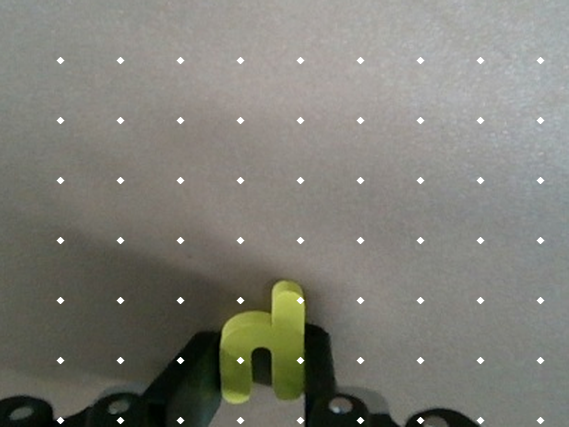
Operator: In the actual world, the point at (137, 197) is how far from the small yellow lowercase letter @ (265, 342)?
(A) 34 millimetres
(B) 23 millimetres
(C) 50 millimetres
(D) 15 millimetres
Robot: C
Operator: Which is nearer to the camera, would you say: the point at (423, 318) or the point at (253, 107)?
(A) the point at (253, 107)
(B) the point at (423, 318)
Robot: A
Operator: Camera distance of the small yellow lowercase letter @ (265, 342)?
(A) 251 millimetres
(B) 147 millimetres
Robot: B
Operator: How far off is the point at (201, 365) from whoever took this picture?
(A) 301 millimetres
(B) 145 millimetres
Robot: B
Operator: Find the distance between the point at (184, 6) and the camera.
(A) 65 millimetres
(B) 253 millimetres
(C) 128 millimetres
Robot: C
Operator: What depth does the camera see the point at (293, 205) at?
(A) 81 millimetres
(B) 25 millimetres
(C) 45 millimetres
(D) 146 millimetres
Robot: D
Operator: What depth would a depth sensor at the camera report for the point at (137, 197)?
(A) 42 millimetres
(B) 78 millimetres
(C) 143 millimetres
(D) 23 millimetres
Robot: C
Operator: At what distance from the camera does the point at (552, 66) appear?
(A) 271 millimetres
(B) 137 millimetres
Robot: B
